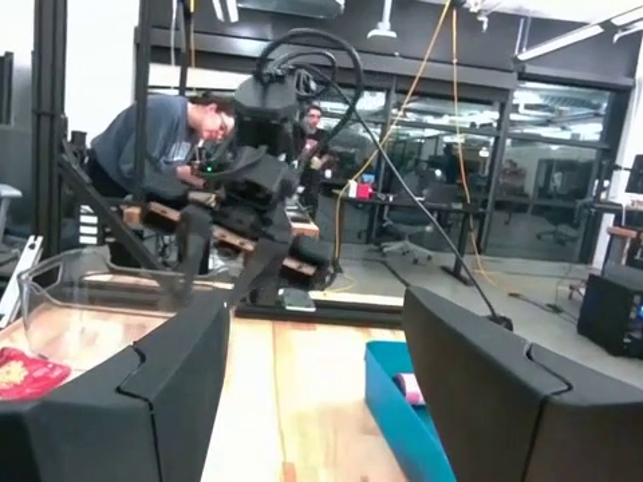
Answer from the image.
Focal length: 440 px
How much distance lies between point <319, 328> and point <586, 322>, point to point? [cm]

approximately 333.3 cm

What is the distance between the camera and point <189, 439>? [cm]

approximately 7.2 cm

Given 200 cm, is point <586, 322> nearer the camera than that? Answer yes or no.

no

